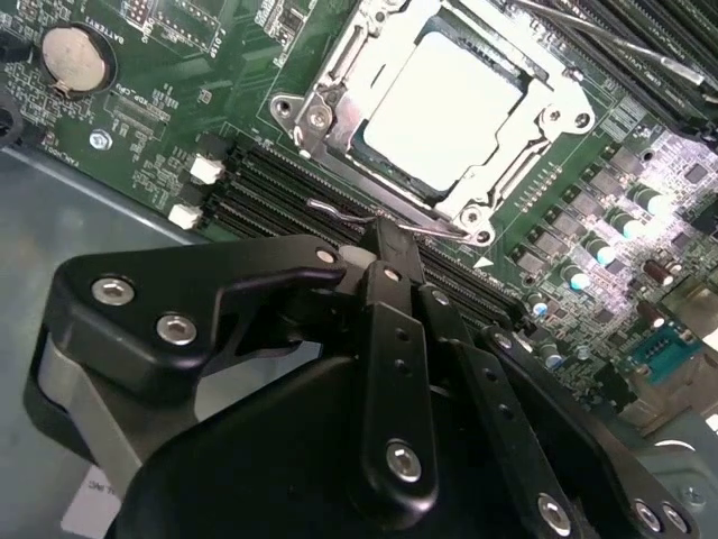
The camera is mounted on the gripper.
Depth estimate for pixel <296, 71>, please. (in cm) 15.7 cm
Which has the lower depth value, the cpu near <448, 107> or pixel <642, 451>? the cpu near <448, 107>
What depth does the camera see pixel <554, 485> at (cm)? 7.1 cm
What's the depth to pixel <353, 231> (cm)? 18.5 cm
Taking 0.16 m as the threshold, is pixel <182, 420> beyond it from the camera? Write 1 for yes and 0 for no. 0
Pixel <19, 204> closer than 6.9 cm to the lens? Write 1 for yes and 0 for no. 0
